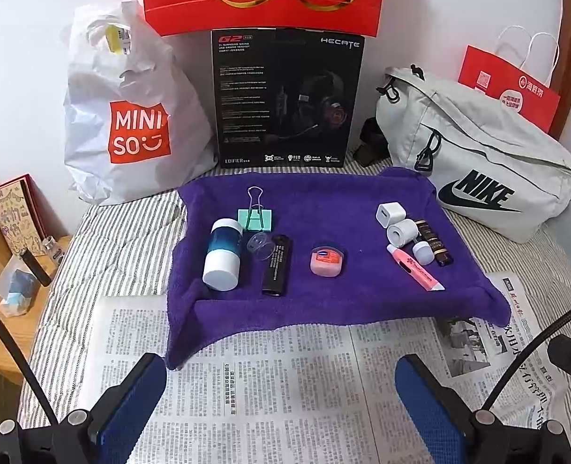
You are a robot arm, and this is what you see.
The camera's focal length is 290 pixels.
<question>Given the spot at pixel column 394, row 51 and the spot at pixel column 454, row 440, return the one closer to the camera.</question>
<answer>The spot at pixel column 454, row 440</answer>
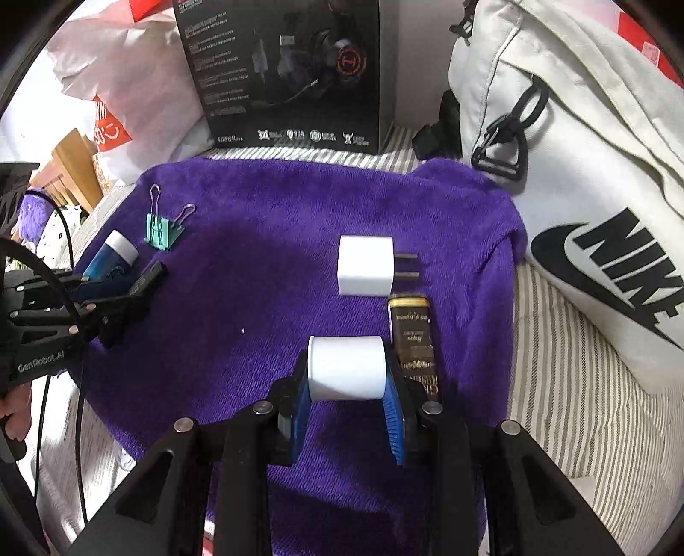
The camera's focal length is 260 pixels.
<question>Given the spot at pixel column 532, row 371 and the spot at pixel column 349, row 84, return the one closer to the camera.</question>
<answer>The spot at pixel column 532, row 371</answer>
